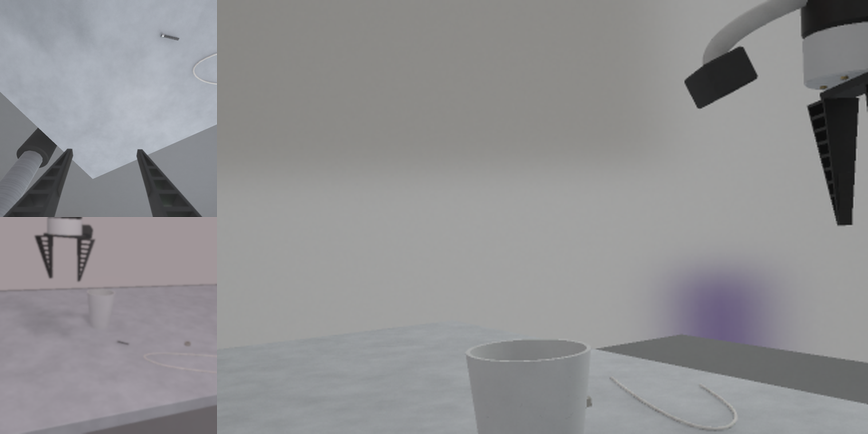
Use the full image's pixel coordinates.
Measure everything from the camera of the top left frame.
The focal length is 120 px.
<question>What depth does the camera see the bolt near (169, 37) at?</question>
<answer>approximately 0.233 m</answer>
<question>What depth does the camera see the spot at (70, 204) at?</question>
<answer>approximately 2.124 m</answer>
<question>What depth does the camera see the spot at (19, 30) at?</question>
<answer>approximately 0.231 m</answer>
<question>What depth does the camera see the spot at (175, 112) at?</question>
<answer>approximately 0.310 m</answer>
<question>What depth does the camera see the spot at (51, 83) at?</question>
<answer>approximately 0.275 m</answer>
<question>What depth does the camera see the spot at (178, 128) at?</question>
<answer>approximately 0.331 m</answer>
